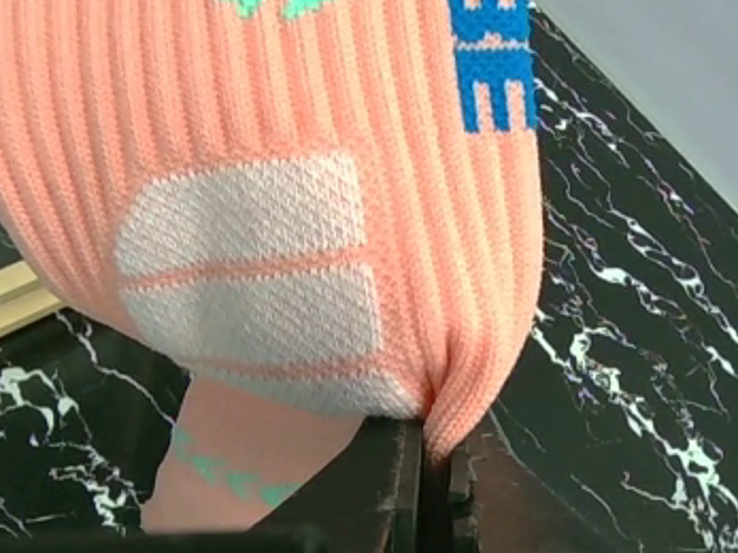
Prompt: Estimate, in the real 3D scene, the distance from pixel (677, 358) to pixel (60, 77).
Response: About 22.6 in

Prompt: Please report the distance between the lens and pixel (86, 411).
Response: About 17.9 in

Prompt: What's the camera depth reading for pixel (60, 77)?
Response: About 4.6 in

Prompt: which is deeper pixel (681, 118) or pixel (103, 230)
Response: Pixel (681, 118)

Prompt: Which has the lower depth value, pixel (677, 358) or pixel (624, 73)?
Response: Pixel (677, 358)

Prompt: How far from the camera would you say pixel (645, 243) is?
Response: About 26.3 in

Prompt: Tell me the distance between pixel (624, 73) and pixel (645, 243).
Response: About 8.1 in

